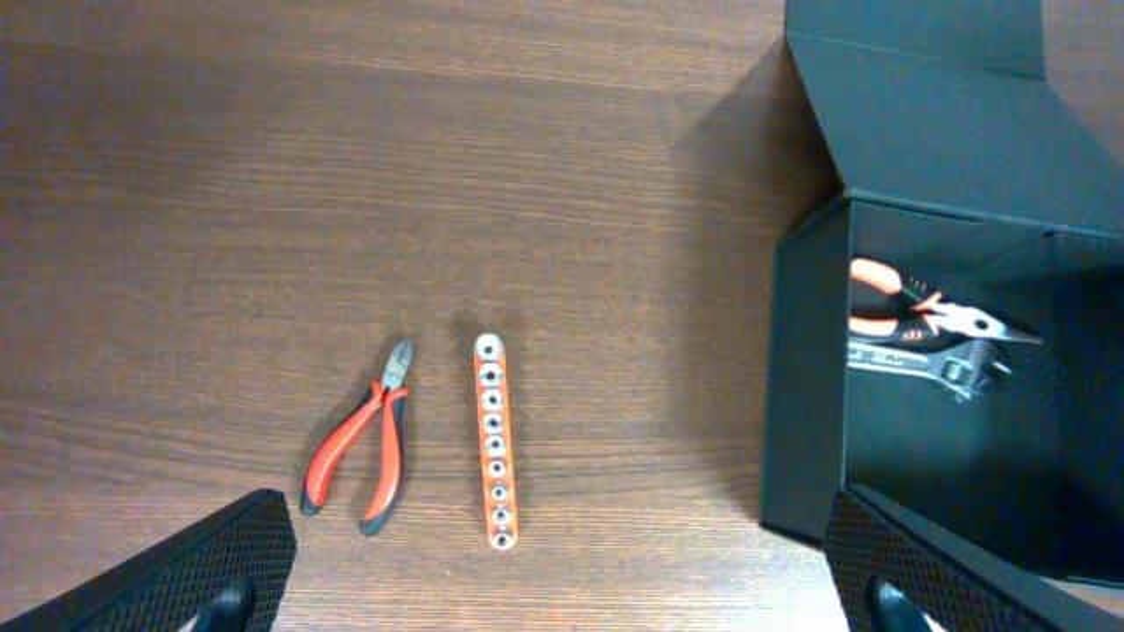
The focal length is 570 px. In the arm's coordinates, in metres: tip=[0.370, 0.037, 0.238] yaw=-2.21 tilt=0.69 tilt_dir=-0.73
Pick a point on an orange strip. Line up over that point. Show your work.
Orange strip: at (496, 441)
Where the gripper would land: (531, 471)
Gap right in the image ≈ -0.021 m
Gap up in the image ≈ 0.017 m
Image right, in the arm's axes = (cos(yaw), sin(yaw)) = (cos(-2.21), sin(-2.21)) = (-0.597, -0.803)
Image up, in the arm's axes = (-sin(yaw), cos(yaw)) = (0.803, -0.597)
Move = gap right * image right + gap up * image up = -0.021 * (-0.597, -0.803) + 0.017 * (0.803, -0.597) = (0.026, 0.007) m
New position = tip + move = (0.370, 0.037) + (0.026, 0.007) = (0.396, 0.044) m
Length of the move = sqrt(0.026^2 + 0.007^2) = 0.027 m
Already lined up (within 0.02 m)? 0.027 >= 0.02, so no
